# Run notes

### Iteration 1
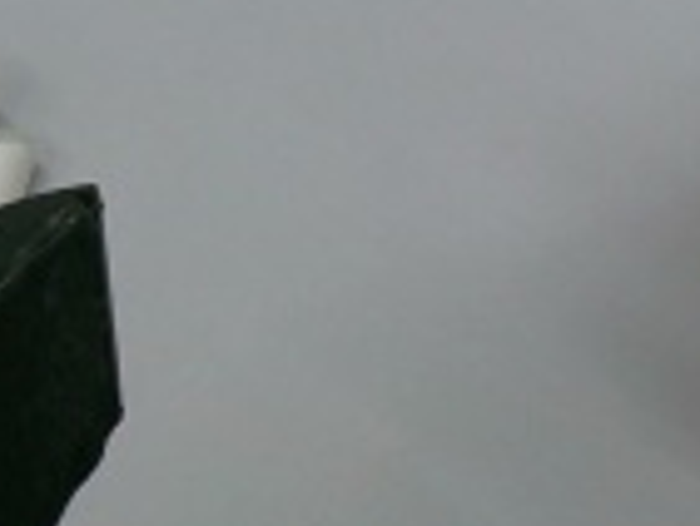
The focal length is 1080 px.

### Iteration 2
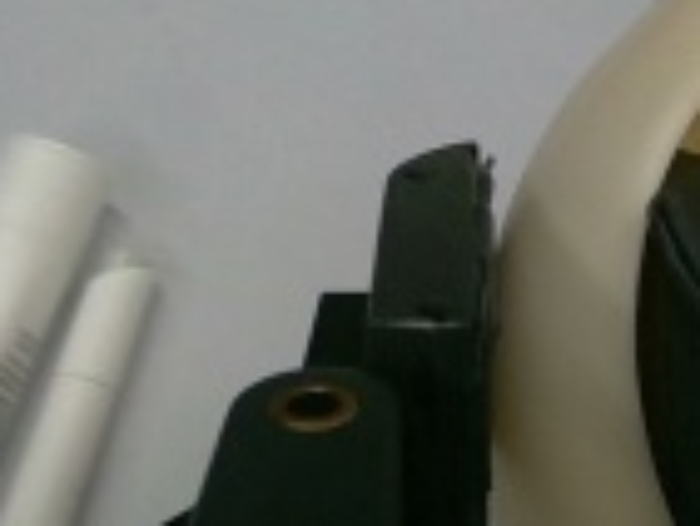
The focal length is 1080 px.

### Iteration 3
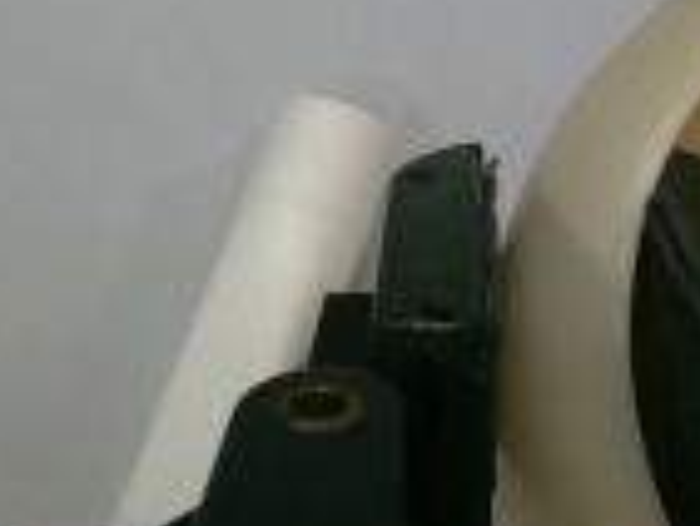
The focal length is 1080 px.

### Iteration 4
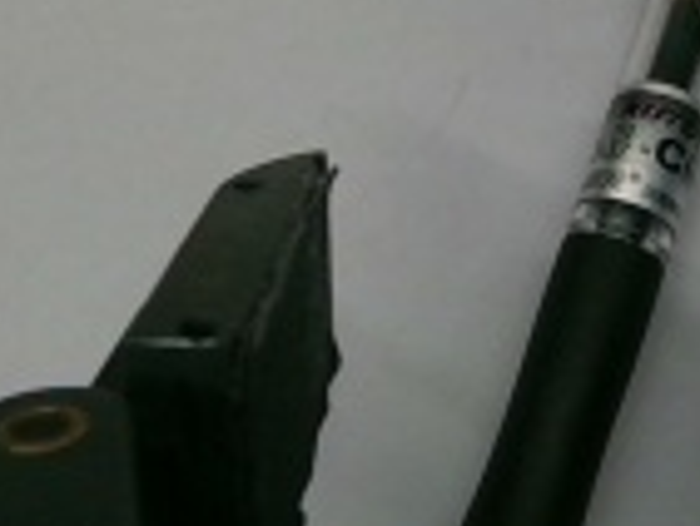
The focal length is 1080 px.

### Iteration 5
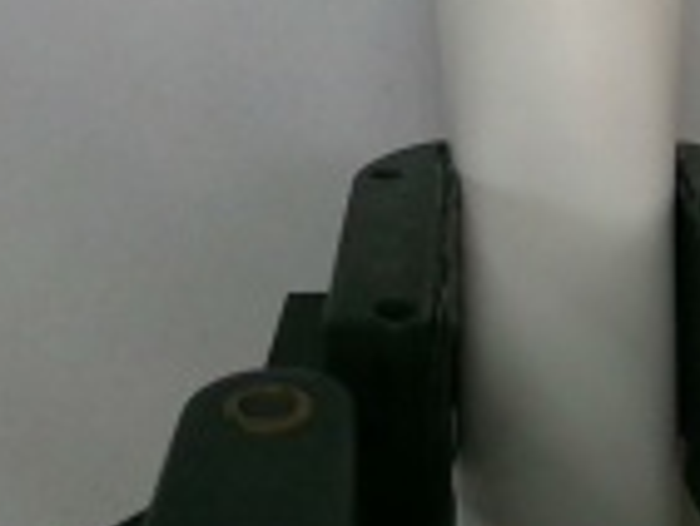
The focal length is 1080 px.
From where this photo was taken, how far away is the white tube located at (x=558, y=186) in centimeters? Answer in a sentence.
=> The white tube located at (x=558, y=186) lies at roughly 8.1 cm from the camera.
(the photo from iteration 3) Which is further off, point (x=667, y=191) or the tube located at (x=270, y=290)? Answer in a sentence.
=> Of the two, point (x=667, y=191) and the tube located at (x=270, y=290), the farther is the tube located at (x=270, y=290).
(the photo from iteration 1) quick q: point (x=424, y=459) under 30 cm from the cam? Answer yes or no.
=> Yes.
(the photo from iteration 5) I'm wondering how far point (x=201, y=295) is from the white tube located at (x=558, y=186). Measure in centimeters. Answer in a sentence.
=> The distance of the white tube located at (x=558, y=186) from point (x=201, y=295) is about 5.1 cm.
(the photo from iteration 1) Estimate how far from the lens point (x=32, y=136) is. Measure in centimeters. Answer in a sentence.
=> The distance from the camera to point (x=32, y=136) is 26.9 cm.
